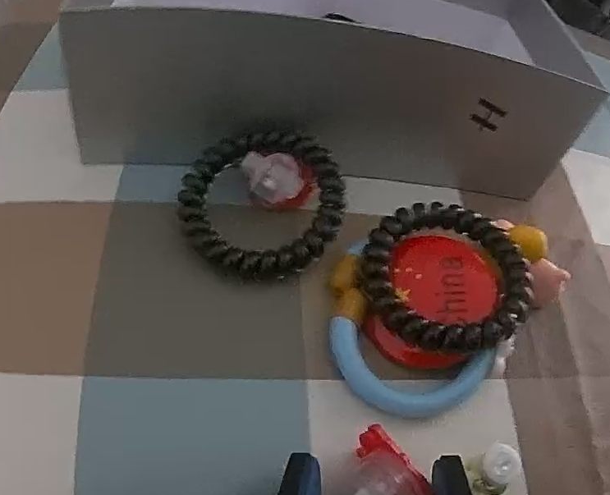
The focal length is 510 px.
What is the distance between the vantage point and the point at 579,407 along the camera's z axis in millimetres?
143

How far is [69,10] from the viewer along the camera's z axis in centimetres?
12.2

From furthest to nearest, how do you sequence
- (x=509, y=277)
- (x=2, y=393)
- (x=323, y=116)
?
(x=323, y=116)
(x=509, y=277)
(x=2, y=393)

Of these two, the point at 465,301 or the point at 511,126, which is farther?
the point at 511,126

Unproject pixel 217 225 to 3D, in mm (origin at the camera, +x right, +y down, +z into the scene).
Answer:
(-28, -8, 163)

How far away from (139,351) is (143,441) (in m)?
0.025

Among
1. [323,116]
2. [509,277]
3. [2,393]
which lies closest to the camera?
[2,393]

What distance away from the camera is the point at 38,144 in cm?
17.2

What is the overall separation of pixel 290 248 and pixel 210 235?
2.4 centimetres

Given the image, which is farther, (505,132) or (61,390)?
(505,132)

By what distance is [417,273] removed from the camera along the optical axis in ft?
0.488

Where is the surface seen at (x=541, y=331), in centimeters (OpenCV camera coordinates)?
(8.1, 2.7, 15.9)

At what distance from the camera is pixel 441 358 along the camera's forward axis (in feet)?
0.447

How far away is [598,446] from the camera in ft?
0.443

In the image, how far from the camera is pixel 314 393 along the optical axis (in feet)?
0.438

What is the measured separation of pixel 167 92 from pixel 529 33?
15.9 centimetres

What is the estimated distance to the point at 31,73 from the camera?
0.196 meters

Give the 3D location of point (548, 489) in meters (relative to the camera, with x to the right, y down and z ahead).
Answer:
(0.071, 0.070, 0.124)

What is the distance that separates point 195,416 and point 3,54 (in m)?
0.202

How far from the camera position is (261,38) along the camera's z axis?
13.7 centimetres

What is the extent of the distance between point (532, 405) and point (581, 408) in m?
0.021

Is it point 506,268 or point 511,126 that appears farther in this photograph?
point 511,126

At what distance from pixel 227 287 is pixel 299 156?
0.156ft
